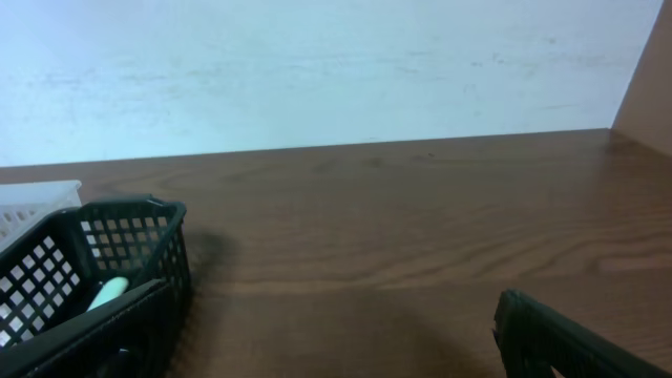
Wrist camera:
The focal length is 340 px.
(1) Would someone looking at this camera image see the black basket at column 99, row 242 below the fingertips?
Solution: no
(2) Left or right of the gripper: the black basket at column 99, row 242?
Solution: left
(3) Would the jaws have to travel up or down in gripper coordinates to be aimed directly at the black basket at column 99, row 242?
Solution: down
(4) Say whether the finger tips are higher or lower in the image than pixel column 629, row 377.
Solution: higher
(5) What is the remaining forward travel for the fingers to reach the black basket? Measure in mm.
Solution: 199 millimetres
